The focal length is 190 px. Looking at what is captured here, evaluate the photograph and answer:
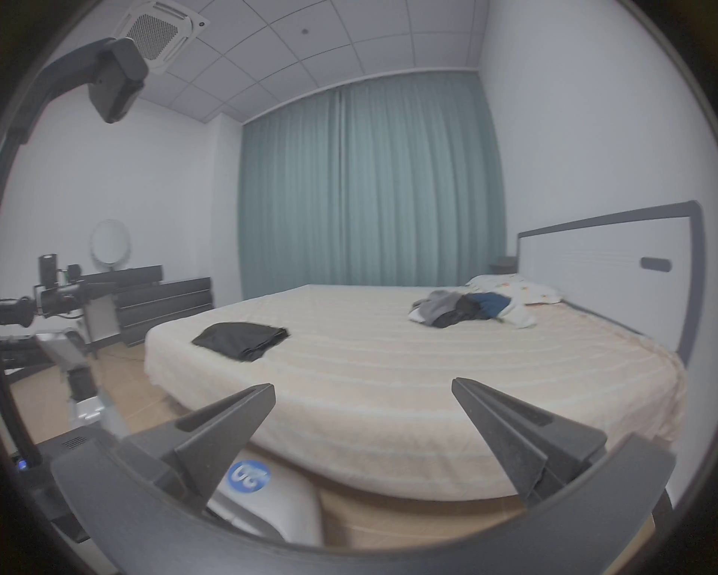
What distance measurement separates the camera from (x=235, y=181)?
2.301 metres

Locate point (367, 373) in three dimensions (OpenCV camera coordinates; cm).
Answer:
(1.9, 19.9, 42.8)

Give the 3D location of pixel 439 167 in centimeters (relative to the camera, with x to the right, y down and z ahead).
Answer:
(79.6, -117.8, 163.1)

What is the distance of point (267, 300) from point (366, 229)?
3.973ft

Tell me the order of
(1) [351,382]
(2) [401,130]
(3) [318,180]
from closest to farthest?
1. (1) [351,382]
2. (2) [401,130]
3. (3) [318,180]

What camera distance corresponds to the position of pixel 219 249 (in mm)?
2227

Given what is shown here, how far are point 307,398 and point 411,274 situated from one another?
67.05 inches

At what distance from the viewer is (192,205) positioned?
197.8 cm

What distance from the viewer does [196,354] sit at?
0.482m

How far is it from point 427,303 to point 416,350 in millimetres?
235

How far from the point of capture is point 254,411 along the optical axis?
69mm

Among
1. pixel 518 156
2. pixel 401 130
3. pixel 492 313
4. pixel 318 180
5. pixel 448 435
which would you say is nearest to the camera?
pixel 448 435

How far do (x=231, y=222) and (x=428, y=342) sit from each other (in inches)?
113.38

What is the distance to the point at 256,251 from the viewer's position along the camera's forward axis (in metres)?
2.402

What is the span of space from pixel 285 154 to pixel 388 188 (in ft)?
4.694

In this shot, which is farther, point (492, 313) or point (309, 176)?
point (309, 176)

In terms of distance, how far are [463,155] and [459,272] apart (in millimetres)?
1164

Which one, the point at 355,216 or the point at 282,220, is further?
the point at 282,220

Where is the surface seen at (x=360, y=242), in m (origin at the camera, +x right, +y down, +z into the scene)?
(0.021, -0.475, 1.993)

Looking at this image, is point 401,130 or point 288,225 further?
point 288,225

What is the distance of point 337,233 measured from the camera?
2.045 m

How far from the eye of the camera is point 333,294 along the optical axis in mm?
1422

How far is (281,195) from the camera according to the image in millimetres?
2169
